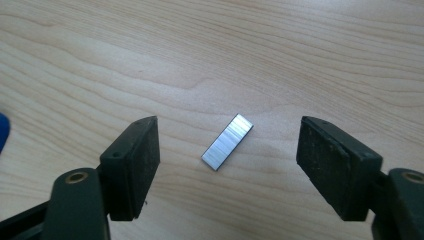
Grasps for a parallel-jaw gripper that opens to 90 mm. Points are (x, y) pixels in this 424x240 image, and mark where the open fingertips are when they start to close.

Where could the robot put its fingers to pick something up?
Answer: [[207, 124], [249, 160]]

